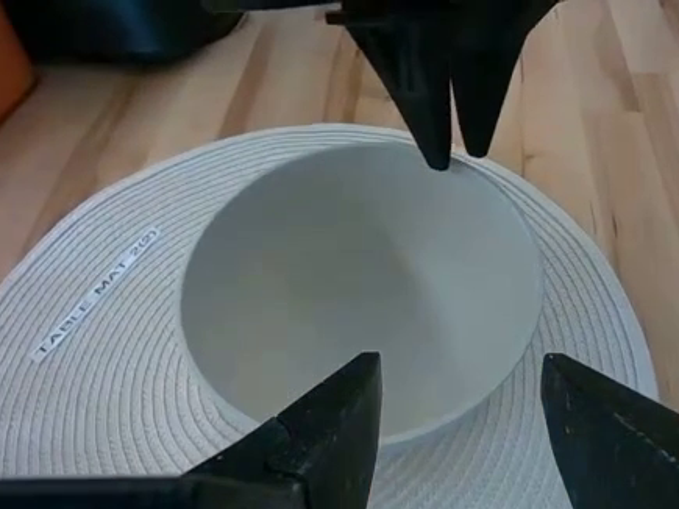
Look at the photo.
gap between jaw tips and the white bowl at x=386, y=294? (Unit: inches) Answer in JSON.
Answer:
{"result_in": 6.5}
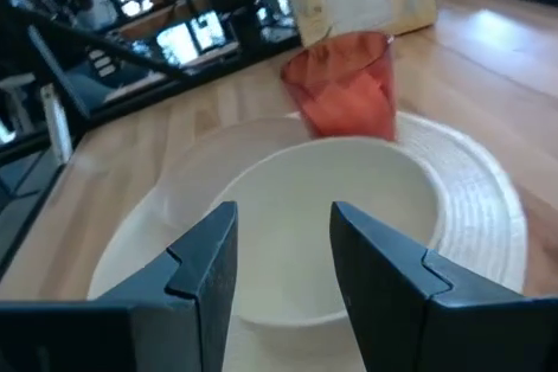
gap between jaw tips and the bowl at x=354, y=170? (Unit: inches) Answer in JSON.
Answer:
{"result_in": 7.1}
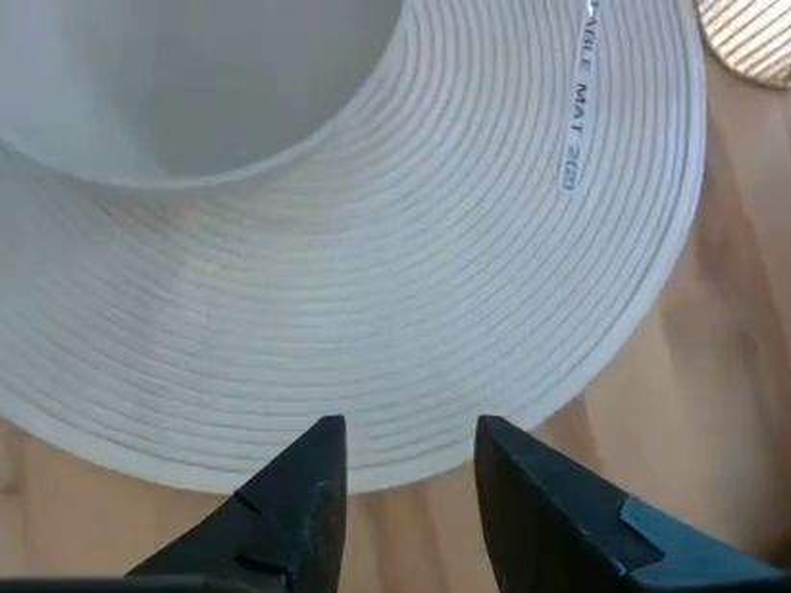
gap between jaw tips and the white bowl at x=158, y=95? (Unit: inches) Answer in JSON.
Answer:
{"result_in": 7.9}
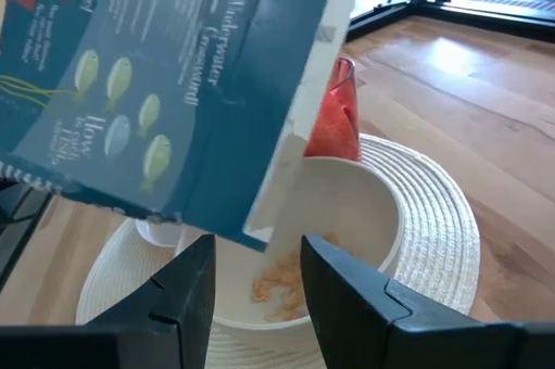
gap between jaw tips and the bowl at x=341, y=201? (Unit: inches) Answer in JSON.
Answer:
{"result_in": 6.6}
